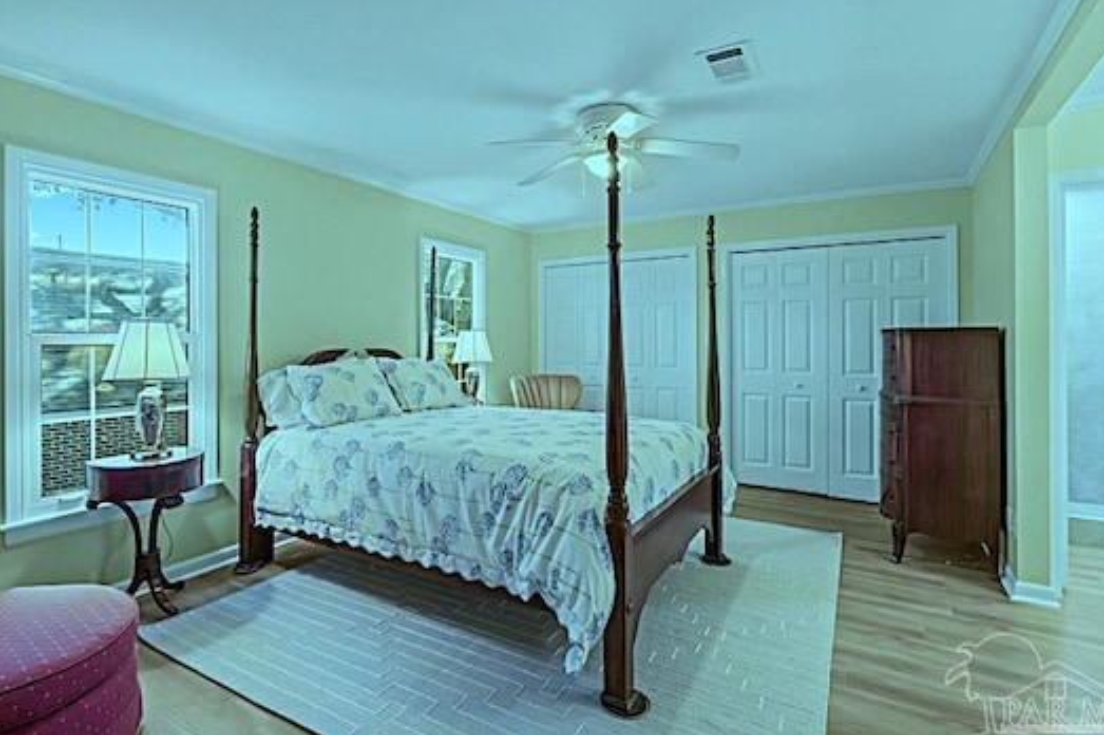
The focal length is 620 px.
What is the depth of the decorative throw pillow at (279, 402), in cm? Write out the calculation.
Edge pixels: (269, 371), (287, 428)
Actual span ≈ 34.8 cm
Span in the image = √((287 − 269)² + (428 − 371)²) = 60 px
Depth = focal length × actual span ÷ span in the image = 620 × 34.8 ÷ 60 = 359.6 cm
